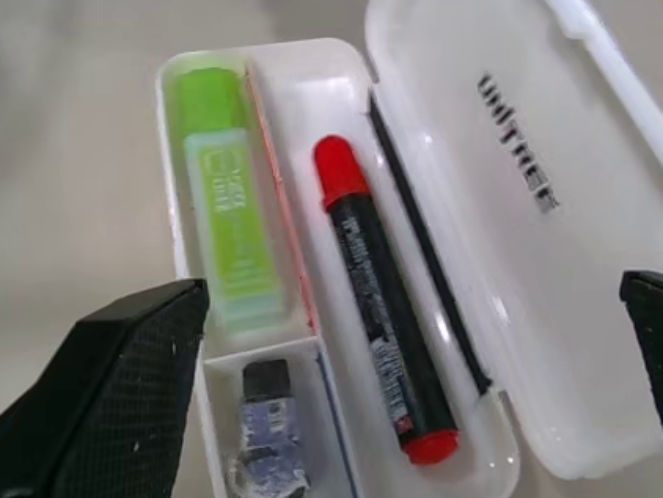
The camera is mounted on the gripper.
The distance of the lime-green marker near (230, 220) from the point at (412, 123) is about 9 centimetres.
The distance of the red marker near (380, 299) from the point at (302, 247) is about 4 centimetres.
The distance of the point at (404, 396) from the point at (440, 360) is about 3 centimetres.
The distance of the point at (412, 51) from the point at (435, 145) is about 4 centimetres.
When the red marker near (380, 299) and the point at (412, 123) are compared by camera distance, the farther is the point at (412, 123).
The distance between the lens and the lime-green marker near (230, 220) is 22 centimetres.
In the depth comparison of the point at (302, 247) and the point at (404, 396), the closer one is the point at (404, 396).
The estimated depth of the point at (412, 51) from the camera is 24 centimetres.
